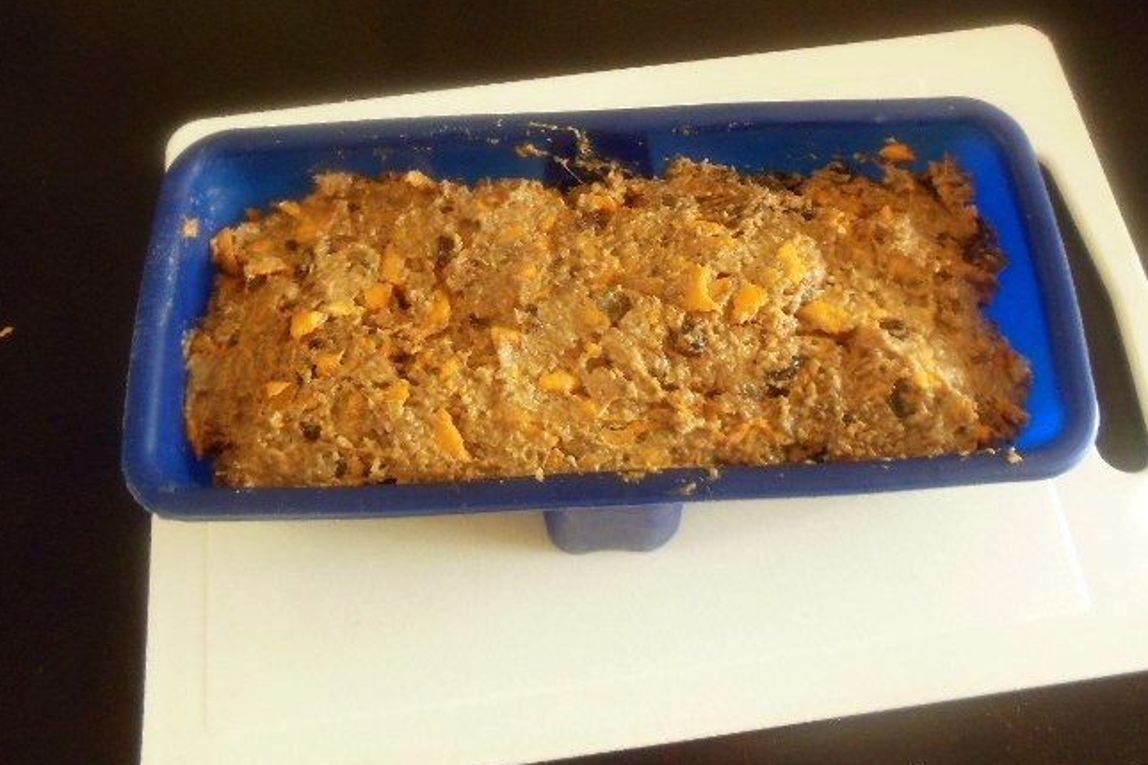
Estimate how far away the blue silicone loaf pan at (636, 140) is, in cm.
33.5
